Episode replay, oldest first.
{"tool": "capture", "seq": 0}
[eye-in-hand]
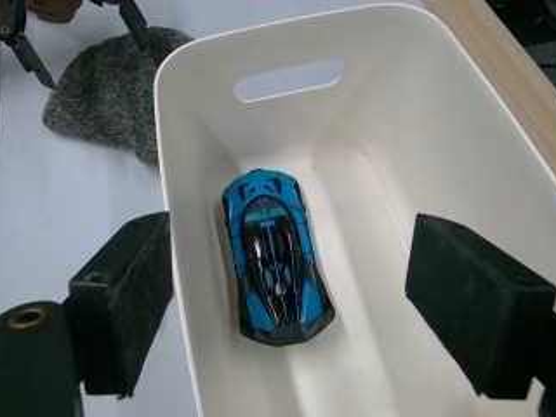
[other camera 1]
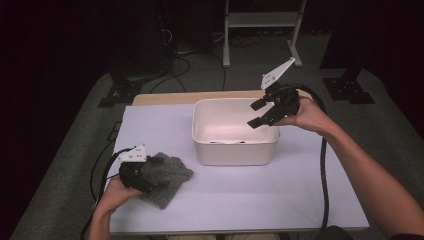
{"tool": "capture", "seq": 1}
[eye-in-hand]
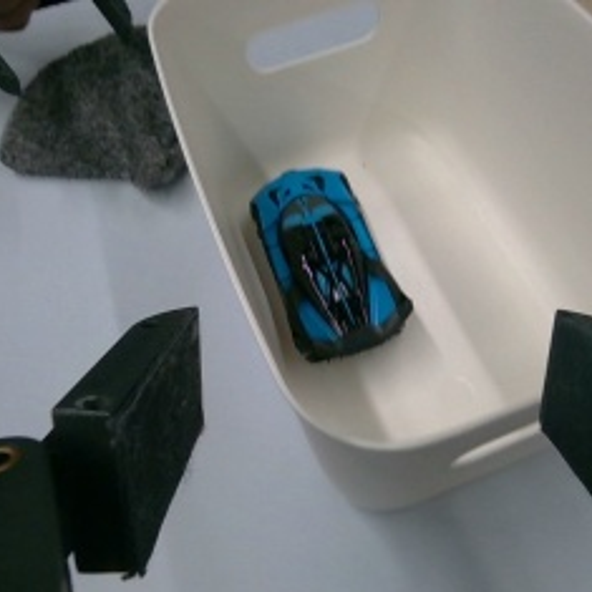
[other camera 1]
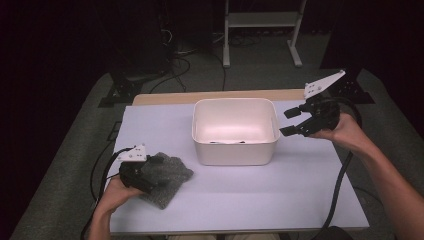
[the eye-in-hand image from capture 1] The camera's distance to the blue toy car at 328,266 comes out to 320 millimetres.
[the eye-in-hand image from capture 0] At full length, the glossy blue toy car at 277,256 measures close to 146 millimetres.
